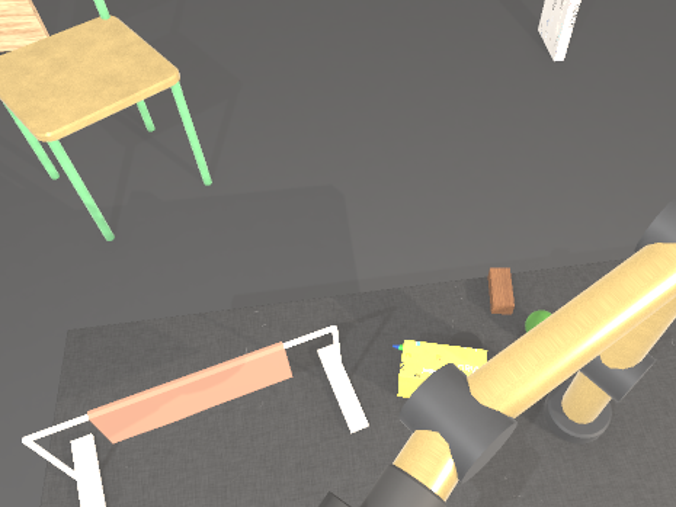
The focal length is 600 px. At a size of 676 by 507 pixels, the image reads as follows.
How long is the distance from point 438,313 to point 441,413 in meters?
0.54

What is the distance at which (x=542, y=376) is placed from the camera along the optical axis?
548 mm

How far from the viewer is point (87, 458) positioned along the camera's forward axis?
946 mm

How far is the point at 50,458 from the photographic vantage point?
81.8 centimetres

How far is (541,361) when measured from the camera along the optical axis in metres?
0.55

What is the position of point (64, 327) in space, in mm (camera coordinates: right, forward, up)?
(-809, 1918, -228)

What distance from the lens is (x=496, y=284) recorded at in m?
1.07

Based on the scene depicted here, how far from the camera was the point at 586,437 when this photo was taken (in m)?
0.88

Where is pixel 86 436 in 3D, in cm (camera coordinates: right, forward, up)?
(-38.2, 96.8, -28.5)

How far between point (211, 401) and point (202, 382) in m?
0.06

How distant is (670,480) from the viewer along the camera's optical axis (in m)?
0.86

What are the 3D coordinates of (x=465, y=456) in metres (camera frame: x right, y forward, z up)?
(0.117, 0.524, -0.186)

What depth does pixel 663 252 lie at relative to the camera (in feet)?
1.86

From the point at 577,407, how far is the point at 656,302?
1.175ft

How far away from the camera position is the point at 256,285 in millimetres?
1970

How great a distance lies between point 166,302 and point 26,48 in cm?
86.9
